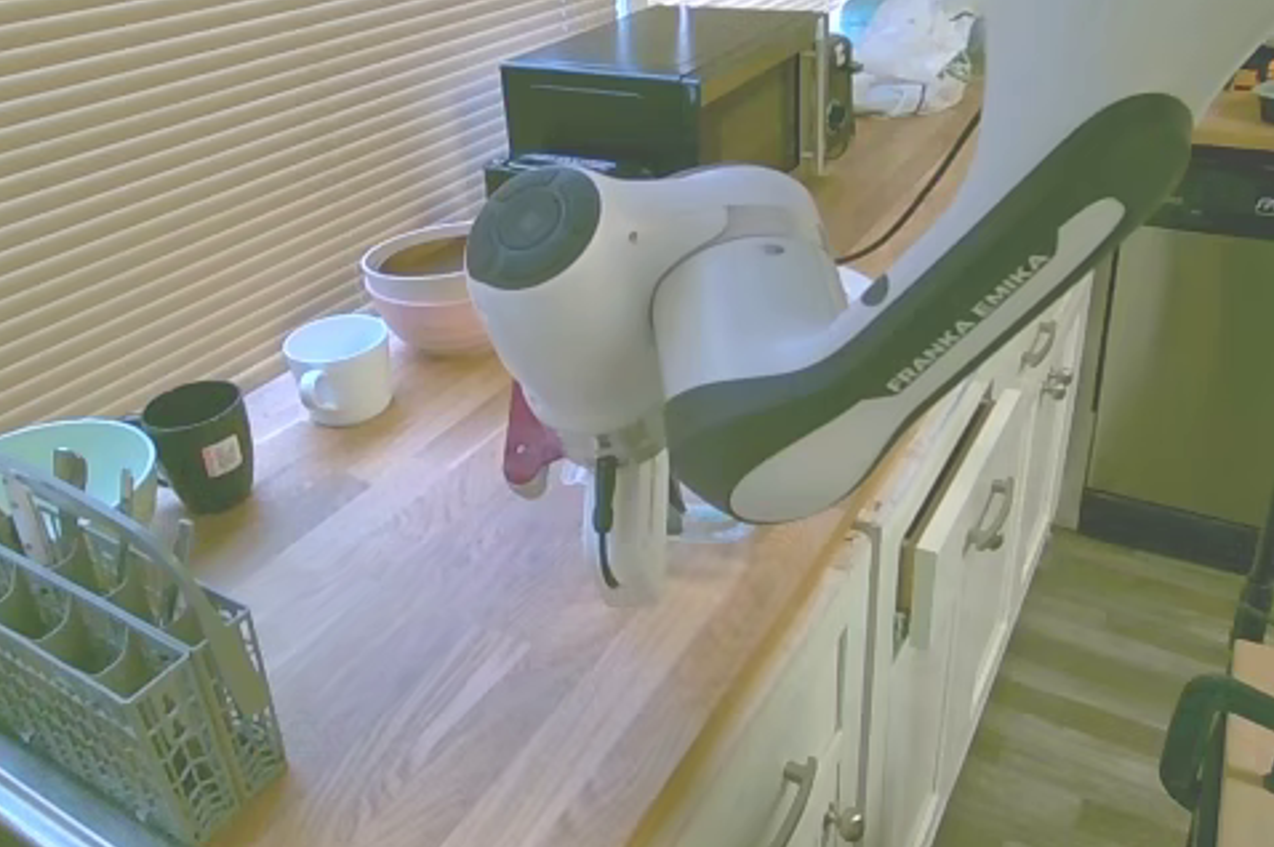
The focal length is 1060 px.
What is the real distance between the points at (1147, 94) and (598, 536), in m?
0.34
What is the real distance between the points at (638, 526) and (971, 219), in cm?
27.6
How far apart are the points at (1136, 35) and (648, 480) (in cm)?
37.2
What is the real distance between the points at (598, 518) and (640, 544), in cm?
3.6
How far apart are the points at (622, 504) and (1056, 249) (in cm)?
28.9
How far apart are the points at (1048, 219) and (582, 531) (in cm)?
31.5
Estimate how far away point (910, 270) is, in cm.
41.3
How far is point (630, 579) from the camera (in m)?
0.61
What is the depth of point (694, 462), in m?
0.47
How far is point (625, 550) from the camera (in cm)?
58.7
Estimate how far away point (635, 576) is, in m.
0.60
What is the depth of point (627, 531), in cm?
58.6
